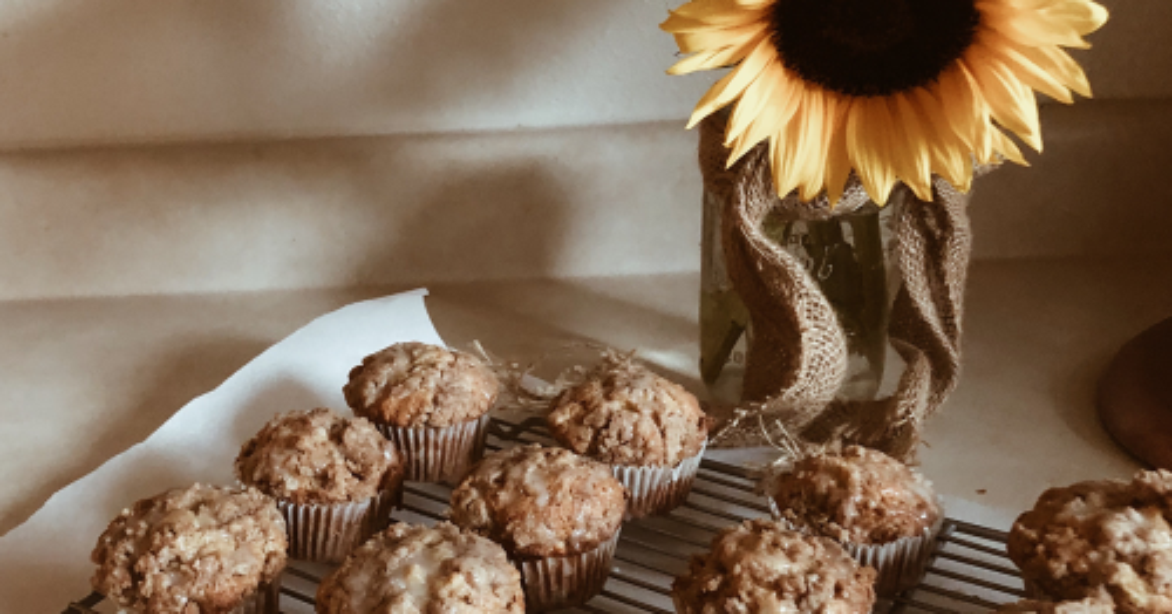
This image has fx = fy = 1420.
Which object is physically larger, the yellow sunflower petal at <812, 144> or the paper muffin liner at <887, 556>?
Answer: paper muffin liner
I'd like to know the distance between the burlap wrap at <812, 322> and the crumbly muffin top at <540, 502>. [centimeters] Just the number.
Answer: 14.2
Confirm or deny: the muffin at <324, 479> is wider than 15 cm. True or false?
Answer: False.
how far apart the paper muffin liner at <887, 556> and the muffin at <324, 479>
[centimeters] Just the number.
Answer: 23.1
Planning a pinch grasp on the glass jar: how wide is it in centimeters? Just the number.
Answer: 9.6
